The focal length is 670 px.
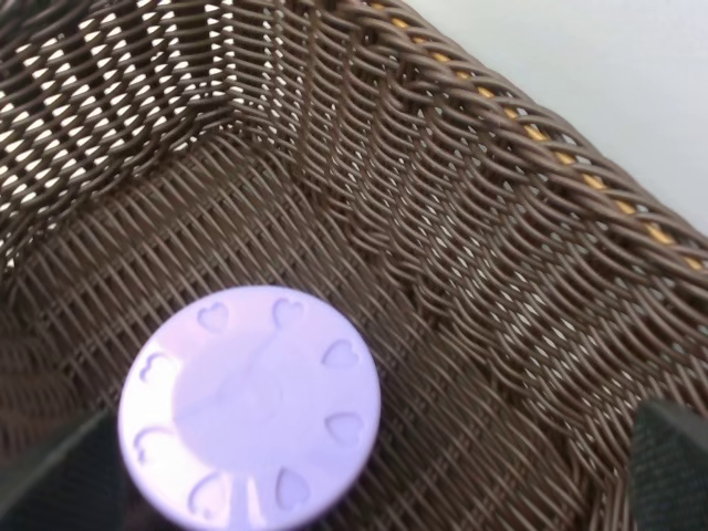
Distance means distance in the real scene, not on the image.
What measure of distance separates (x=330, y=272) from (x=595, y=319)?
10.8cm

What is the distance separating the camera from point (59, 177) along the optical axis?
27.0cm

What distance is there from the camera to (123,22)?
0.825ft

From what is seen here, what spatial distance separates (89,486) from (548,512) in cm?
18.3

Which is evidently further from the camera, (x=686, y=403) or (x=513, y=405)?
(x=513, y=405)

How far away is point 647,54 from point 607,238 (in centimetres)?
8.3

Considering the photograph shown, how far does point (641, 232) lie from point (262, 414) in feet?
0.384

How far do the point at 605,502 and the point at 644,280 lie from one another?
0.296ft

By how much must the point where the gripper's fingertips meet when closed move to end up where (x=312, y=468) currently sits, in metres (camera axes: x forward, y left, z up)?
(0.068, 0.015, -0.026)

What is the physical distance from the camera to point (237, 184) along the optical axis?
0.291 m

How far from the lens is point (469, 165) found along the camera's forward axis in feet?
0.717

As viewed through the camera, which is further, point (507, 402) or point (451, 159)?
point (507, 402)

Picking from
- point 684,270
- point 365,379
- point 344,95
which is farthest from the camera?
point 344,95

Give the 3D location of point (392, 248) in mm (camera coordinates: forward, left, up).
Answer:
(269, -14, 8)

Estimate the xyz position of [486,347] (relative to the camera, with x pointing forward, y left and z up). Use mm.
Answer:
(258, -49, -30)

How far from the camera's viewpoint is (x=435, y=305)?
266 mm

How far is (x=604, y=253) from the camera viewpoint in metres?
0.197

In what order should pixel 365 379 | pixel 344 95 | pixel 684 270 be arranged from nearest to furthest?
1. pixel 684 270
2. pixel 365 379
3. pixel 344 95

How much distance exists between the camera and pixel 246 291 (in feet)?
0.703

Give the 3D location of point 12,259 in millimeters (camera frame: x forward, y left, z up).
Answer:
(271, 137, 4)

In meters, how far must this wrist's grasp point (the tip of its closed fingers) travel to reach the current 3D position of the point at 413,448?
0.135

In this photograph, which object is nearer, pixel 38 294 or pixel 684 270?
pixel 684 270

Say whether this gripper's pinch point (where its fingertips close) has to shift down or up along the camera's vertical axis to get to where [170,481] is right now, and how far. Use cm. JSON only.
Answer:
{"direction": "down", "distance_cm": 2.8}

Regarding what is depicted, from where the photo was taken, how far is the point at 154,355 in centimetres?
20.4

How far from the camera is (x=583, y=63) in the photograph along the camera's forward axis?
0.850ft

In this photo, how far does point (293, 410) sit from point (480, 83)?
4.45 inches

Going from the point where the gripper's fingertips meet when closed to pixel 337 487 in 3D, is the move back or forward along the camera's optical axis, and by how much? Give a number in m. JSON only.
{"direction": "forward", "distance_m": 0.067}
